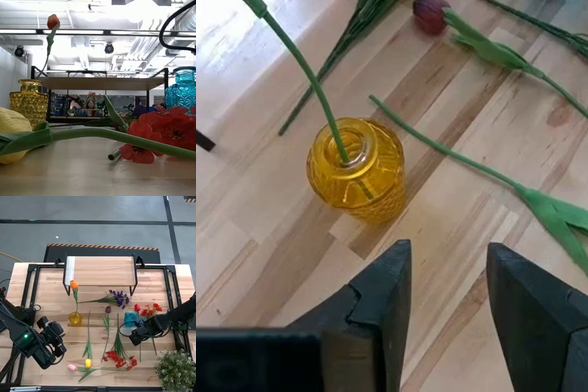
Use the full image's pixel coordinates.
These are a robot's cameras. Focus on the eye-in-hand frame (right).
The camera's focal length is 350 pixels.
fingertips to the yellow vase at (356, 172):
14cm
